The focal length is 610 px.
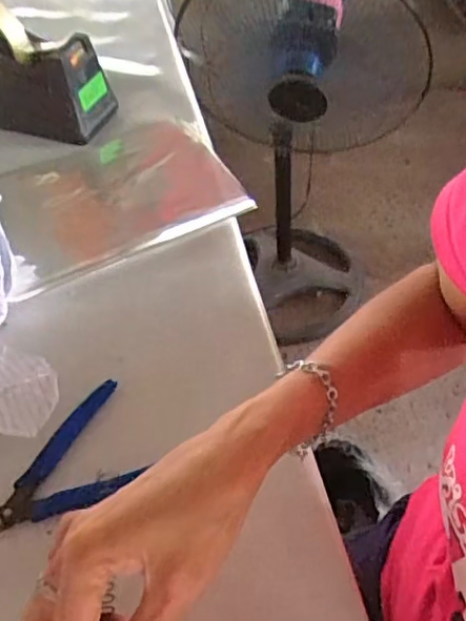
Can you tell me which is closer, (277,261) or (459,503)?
(459,503)

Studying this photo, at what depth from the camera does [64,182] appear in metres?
0.625

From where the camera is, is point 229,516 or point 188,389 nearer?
point 229,516

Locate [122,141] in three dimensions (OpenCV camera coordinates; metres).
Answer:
(-0.111, -0.174, 0.648)

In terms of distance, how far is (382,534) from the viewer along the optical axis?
536 millimetres

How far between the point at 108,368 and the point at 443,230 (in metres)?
0.266

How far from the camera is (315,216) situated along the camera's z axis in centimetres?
158.5

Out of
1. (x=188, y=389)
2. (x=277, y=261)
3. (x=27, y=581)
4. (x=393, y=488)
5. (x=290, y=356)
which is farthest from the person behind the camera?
(x=277, y=261)

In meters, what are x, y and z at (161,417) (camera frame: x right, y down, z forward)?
(-0.050, 0.077, 0.444)

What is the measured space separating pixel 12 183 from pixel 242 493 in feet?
1.511

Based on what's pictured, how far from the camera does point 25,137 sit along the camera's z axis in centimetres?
66.2

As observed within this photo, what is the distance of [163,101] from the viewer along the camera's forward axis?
2.265 feet

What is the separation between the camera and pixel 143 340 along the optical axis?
0.493 meters

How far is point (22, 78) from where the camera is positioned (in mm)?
632

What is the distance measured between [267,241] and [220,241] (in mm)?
1084

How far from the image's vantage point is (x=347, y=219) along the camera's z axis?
1632mm

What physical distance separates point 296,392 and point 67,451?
18.8cm

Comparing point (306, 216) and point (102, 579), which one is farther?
point (306, 216)

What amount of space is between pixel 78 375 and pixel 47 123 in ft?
1.024

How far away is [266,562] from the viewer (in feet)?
1.211

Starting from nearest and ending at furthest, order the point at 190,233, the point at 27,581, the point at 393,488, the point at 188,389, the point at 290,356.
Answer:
the point at 27,581
the point at 188,389
the point at 190,233
the point at 393,488
the point at 290,356

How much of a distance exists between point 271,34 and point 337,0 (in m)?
0.110

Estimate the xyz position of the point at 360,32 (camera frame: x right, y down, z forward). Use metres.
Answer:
(0.187, -0.406, 0.883)
